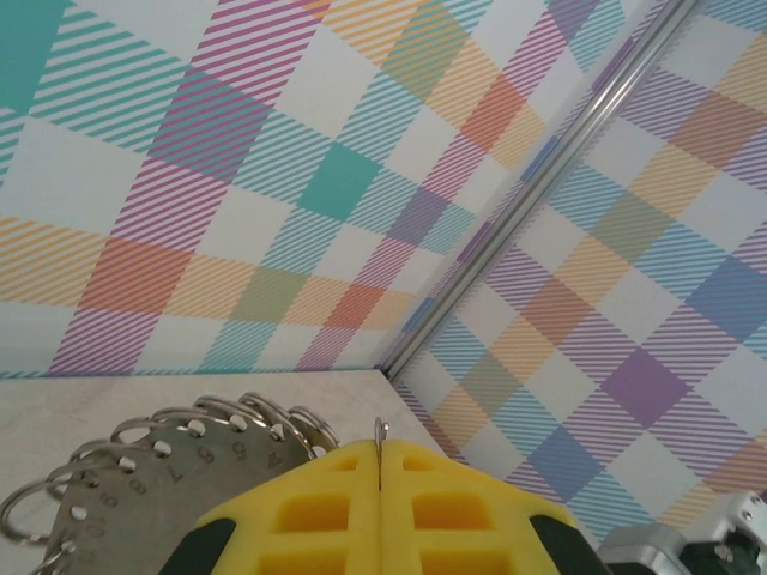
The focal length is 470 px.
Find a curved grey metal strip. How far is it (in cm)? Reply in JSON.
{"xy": [614, 89], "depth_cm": 75.4}
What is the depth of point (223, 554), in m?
0.056
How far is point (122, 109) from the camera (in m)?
0.377
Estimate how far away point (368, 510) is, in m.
0.065
